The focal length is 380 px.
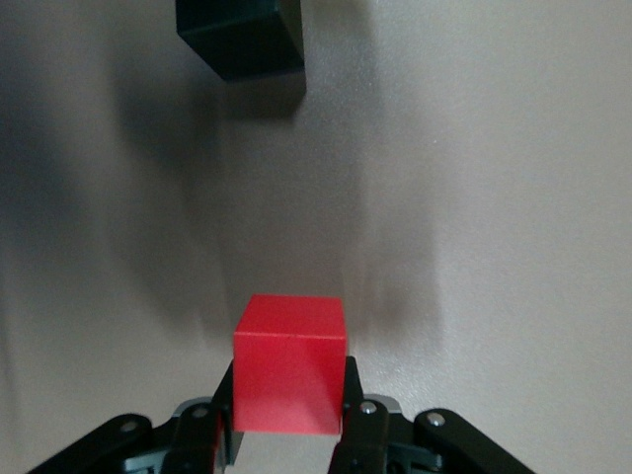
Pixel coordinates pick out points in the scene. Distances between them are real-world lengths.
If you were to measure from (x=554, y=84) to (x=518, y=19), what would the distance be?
3.1cm

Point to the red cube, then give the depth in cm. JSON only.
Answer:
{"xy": [289, 364], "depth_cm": 11.8}

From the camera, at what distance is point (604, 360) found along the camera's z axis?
6.45 inches

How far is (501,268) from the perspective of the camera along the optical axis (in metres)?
0.164

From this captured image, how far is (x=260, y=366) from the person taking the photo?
118mm

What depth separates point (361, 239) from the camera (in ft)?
0.547

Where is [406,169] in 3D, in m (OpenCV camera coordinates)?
(0.038, -0.030, 0.163)

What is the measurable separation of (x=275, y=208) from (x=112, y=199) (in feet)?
0.245

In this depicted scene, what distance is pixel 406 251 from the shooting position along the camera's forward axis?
0.166m

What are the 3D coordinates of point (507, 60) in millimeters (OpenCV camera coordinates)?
(79, -74, 158)

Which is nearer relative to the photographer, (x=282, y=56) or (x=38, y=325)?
(x=282, y=56)

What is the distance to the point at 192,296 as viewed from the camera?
173 mm

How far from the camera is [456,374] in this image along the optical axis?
0.552 feet

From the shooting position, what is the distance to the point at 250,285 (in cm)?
17.1

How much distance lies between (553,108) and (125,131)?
0.606 ft

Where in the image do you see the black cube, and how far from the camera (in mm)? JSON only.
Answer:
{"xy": [242, 39], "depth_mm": 130}

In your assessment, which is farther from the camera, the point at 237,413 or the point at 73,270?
the point at 73,270

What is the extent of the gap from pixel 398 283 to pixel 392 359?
0.034 m

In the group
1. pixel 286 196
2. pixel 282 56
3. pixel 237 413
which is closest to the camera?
pixel 237 413
